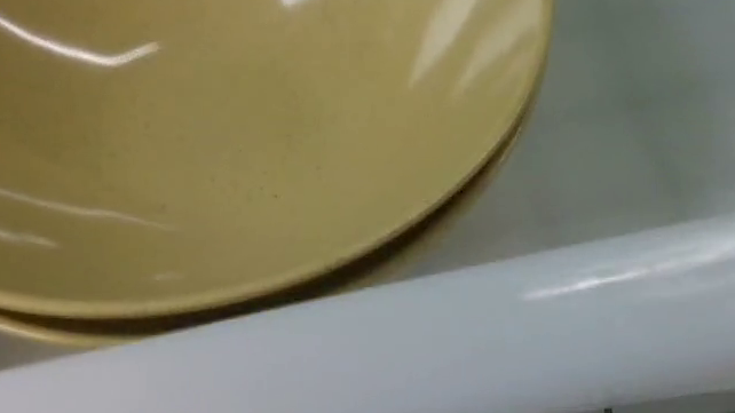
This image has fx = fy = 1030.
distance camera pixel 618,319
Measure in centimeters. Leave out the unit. 20.1
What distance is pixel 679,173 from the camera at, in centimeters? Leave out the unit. 37.6
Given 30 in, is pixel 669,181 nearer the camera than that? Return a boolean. true
